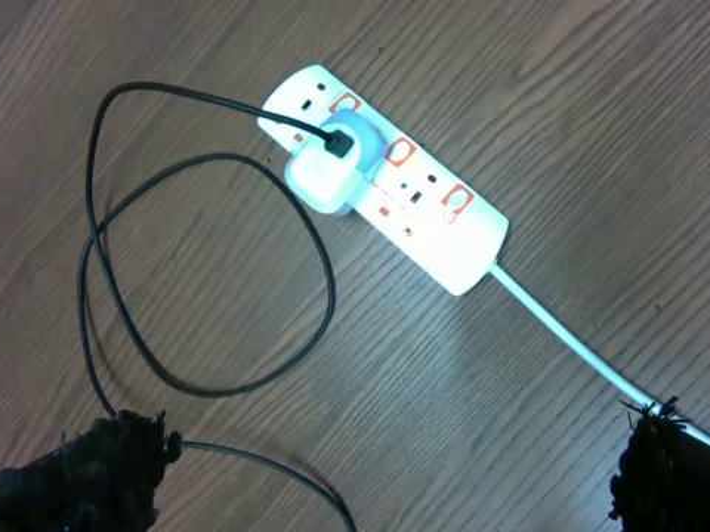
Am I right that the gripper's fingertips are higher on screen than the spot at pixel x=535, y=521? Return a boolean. True.
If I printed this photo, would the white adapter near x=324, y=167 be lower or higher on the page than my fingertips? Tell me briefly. In the photo, the white adapter near x=324, y=167 appears higher than the fingertips.
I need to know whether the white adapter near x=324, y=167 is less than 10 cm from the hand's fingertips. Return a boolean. false
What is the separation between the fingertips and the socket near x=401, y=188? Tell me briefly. Measured from the fingertips, the socket near x=401, y=188 is 10 in away.
